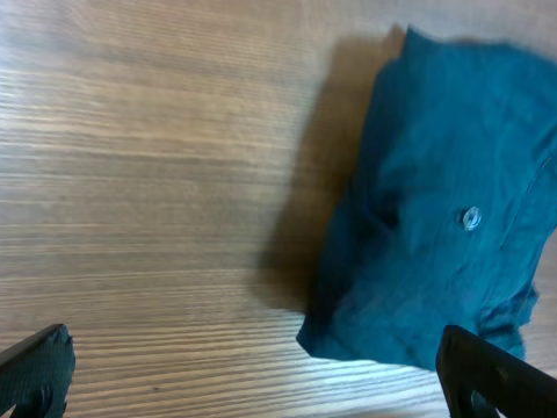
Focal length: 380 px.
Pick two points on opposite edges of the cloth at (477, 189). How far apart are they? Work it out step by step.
True size ~ 24.0 cm
Edge pixels: (420, 367), (522, 50)
Apparent size = sqrt((522 - 420)**2 + (367 - 50)**2) = 333 px
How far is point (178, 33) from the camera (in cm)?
21.6
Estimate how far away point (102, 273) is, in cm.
24.6
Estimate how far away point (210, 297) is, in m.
0.277
